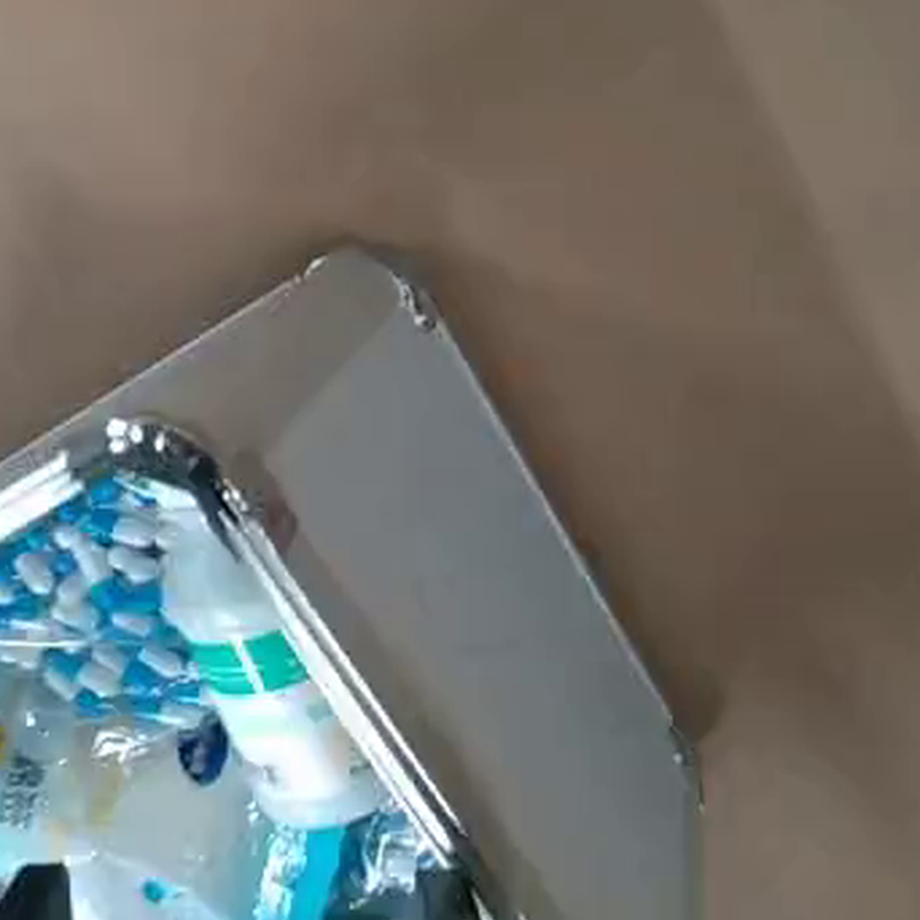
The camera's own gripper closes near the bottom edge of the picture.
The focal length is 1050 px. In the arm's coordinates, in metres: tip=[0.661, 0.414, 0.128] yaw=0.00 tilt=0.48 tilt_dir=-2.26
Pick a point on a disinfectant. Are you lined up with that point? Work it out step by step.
Disinfectant: at (267, 695)
Spot straight below the gripper: (434, 535)
Gap right in the image ~ -0.024 m
Gap up in the image ~ -0.015 m
Image right, in the arm's axes = (cos(yaw), sin(yaw)) = (cos(0.00), sin(0.00)) = (1.000, 0.000)
Image up, in the arm's axes = (-sin(yaw), cos(yaw)) = (0.000, 1.000)
Move = gap right * image right + gap up * image up = -0.024 * (1.000, 0.000) + (-0.015) * (0.000, 1.000) = (-0.024, -0.015) m
New position = tip + move = (0.661, 0.414) + (-0.024, -0.015) = (0.637, 0.399) m
Distance to move = sqrt((-0.024)**2 + (-0.015)**2) = 0.028 m
Lined up (within 0.02 m)? 0.028 >= 0.02, so no
